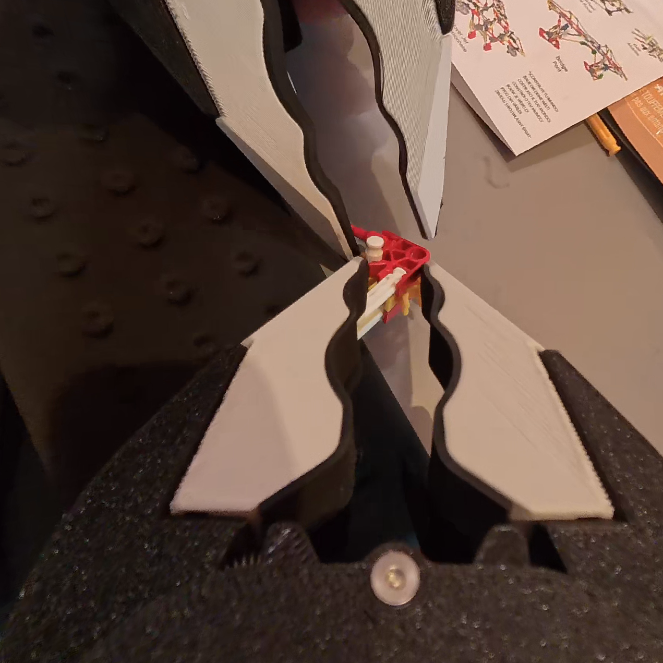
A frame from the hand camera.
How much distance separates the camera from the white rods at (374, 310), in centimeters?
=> 13.6 centimeters
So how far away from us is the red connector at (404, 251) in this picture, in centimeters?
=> 15.2 centimeters
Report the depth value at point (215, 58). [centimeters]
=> 12.3 centimeters
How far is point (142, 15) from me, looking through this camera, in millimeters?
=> 120 millimeters
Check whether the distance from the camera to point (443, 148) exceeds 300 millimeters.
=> no
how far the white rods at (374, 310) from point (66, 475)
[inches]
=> 3.9 inches
